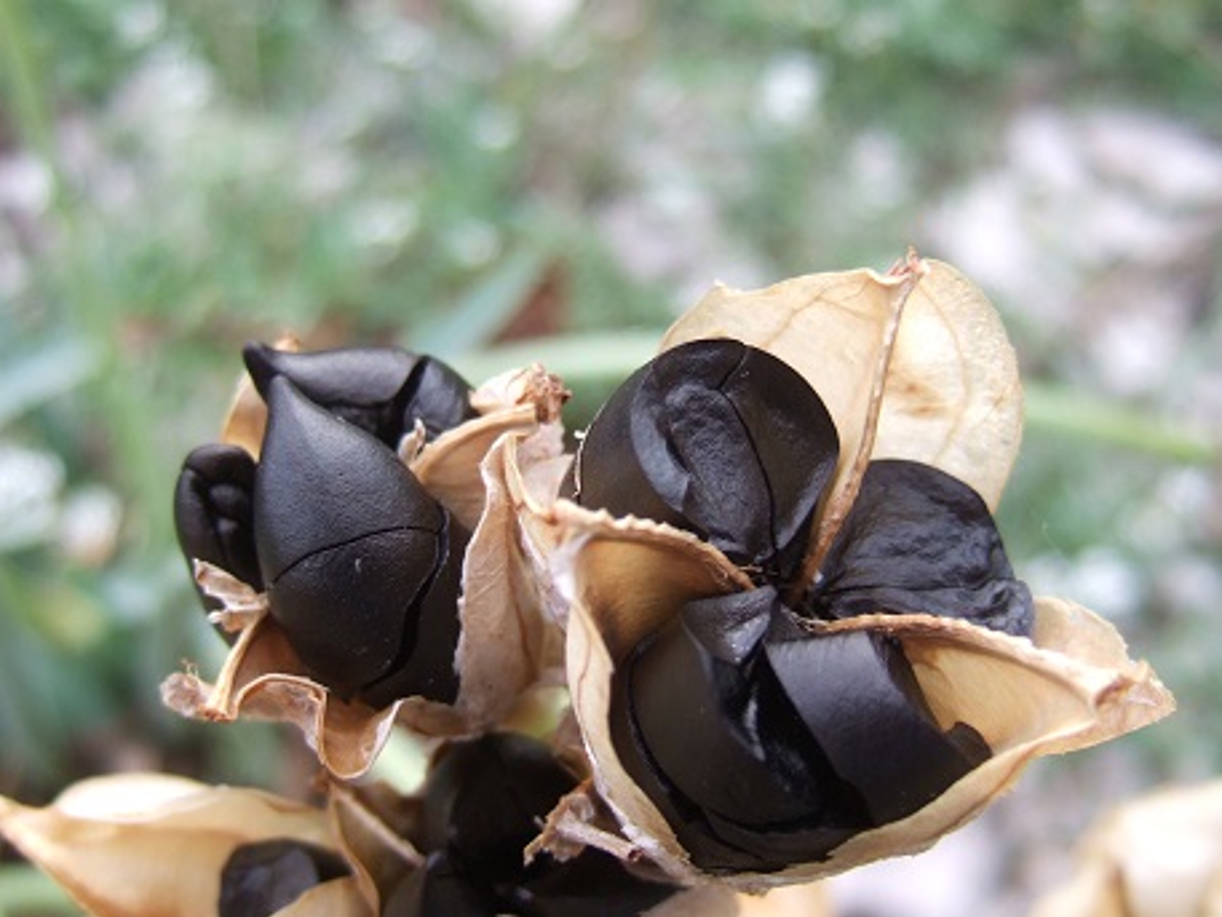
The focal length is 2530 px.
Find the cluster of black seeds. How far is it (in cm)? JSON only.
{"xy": [760, 661], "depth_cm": 11.9}
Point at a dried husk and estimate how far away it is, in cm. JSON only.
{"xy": [878, 405], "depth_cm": 12.8}
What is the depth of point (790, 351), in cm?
13.1
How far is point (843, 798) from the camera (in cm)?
11.8
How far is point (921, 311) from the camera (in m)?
0.131
